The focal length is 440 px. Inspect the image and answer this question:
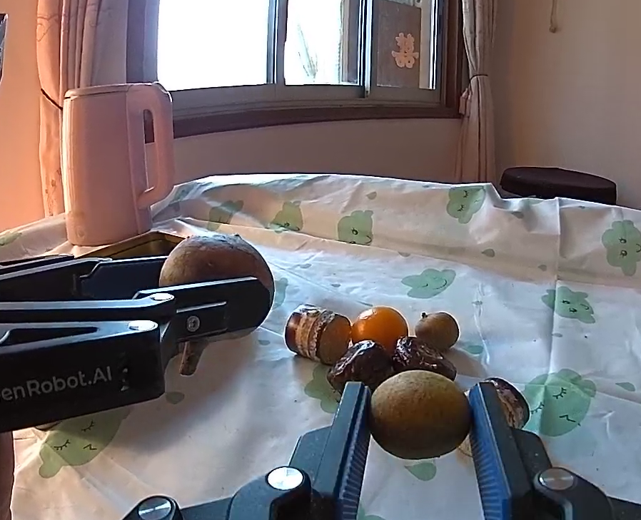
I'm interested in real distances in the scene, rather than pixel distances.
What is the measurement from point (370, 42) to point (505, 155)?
1148 mm

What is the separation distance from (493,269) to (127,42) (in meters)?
1.259

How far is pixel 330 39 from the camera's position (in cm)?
178.2

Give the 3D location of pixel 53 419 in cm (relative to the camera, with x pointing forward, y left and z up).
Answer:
(8.3, 6.4, -3.4)

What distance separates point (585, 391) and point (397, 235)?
0.279 metres

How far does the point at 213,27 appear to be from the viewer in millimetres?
1402

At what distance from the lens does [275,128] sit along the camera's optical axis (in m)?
1.585

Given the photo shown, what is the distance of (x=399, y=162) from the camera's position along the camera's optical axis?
2.075 m

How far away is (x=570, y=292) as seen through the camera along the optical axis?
0.336 meters

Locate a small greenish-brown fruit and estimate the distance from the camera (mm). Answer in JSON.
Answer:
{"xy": [420, 414], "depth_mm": 100}

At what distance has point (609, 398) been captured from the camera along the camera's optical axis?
19.9 cm

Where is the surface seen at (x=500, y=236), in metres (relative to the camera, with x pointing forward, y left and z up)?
(0.406, -0.175, 0.024)

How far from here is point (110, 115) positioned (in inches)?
20.49

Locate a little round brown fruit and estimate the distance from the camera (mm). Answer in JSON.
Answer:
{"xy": [436, 327], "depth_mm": 270}

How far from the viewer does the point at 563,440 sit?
0.179 metres

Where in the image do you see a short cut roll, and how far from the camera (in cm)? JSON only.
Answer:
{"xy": [316, 334], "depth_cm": 26.0}

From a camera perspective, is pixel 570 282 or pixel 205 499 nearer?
pixel 205 499

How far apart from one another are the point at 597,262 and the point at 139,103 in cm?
58.0

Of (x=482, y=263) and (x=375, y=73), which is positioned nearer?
(x=482, y=263)

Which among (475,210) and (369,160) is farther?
(369,160)
